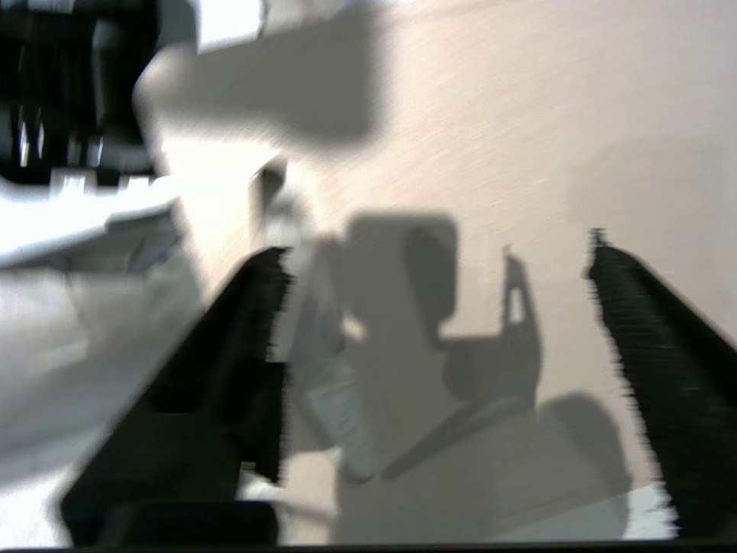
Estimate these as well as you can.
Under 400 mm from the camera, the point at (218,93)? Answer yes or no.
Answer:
Yes.
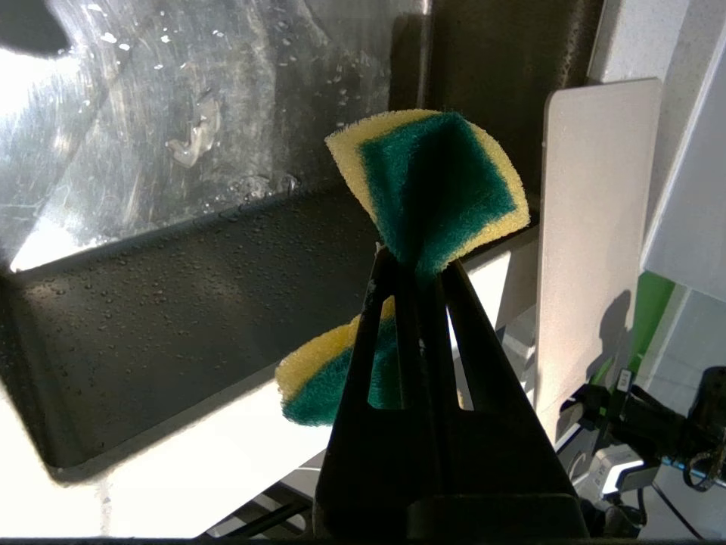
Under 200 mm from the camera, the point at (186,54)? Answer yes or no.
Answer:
No.
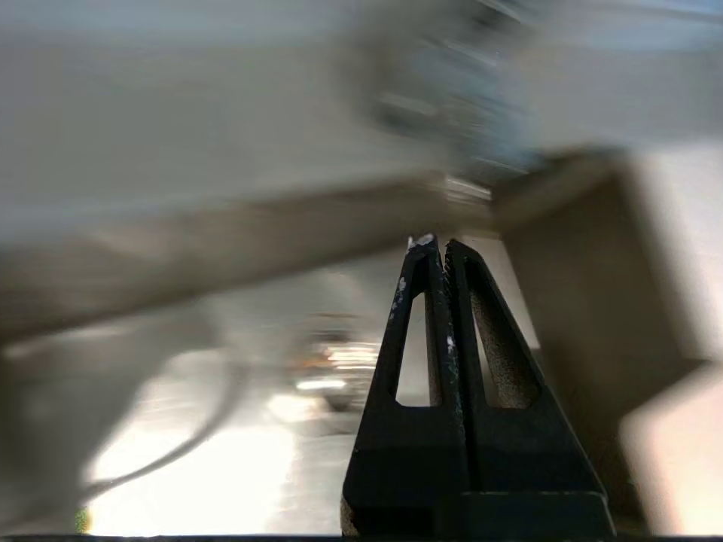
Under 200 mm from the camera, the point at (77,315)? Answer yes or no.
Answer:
No.
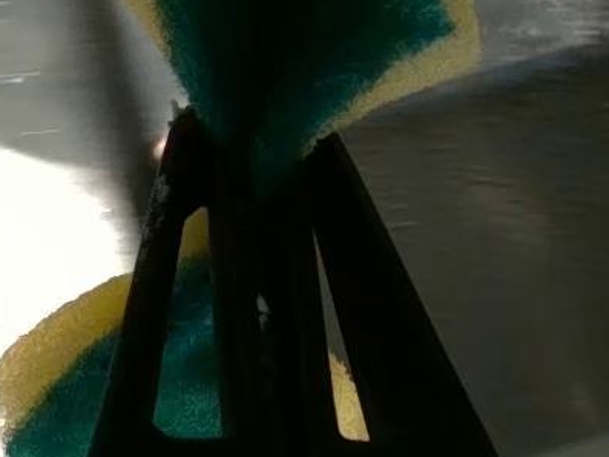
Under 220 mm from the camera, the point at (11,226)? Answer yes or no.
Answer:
No.
